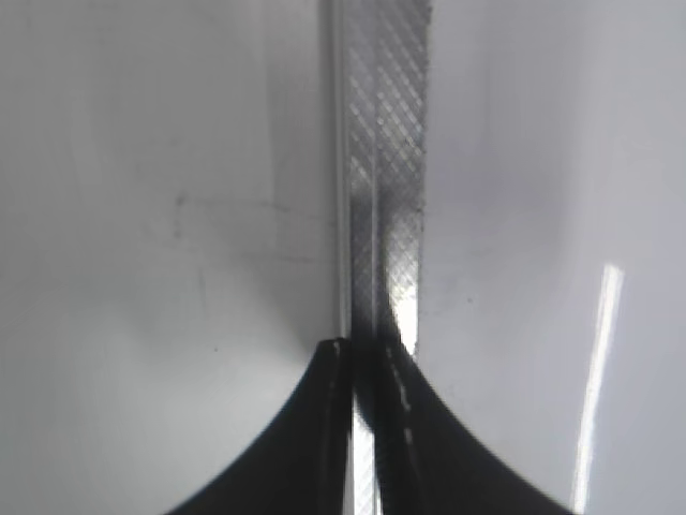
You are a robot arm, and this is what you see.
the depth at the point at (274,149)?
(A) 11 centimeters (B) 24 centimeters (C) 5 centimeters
(A) 11 centimeters
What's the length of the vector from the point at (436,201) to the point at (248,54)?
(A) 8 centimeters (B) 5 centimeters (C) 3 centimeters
(B) 5 centimeters
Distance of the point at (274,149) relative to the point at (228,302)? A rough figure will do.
4 centimeters
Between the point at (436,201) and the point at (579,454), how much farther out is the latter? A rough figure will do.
3 centimeters
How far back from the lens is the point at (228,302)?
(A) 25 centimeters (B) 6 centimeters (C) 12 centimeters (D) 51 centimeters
(C) 12 centimeters
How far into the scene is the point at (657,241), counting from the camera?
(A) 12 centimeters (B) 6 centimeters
(A) 12 centimeters
